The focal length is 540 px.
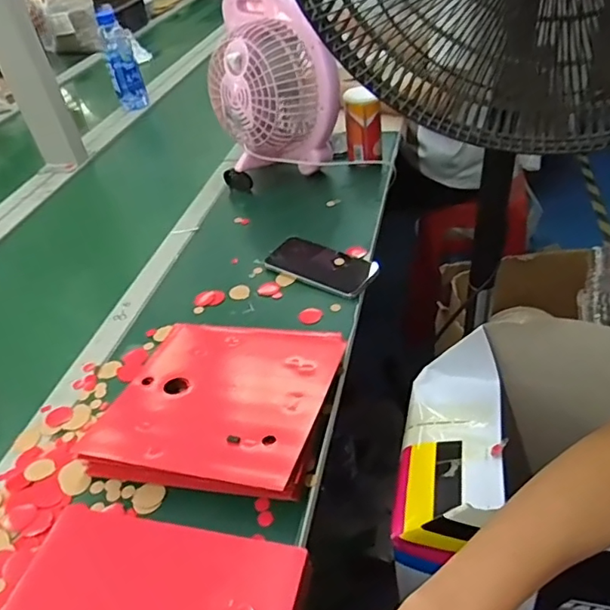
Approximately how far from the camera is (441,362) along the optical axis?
2.166ft

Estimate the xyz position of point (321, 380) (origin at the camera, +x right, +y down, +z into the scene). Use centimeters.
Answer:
(1.9, 8.3, 58.3)

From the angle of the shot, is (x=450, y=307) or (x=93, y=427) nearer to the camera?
(x=93, y=427)

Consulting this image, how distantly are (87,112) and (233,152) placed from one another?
1.098 m

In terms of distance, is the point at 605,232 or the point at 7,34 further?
the point at 605,232

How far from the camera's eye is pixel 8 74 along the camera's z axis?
1.056m

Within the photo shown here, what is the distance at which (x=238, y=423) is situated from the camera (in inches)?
21.90

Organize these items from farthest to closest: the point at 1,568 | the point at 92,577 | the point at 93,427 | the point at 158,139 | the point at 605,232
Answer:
the point at 605,232 → the point at 158,139 → the point at 93,427 → the point at 1,568 → the point at 92,577

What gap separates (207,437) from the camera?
0.549 meters

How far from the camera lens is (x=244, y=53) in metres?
0.874

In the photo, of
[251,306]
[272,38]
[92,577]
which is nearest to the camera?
[92,577]

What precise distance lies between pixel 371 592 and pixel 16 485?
672mm

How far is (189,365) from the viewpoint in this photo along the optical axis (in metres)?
0.648

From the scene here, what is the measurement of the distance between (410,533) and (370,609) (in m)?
0.557

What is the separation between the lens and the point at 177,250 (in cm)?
86.0

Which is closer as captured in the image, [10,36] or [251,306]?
[251,306]

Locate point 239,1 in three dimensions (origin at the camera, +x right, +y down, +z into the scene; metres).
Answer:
(-0.110, -0.518, 0.944)

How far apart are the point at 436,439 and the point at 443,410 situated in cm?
4.8

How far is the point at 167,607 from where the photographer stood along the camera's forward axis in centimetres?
40.9

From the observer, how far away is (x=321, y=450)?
54.6cm

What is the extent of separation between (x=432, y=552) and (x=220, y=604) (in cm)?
21.6

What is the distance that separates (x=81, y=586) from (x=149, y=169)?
1.198m

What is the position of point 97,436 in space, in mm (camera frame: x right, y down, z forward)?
(-220, 141, 581)
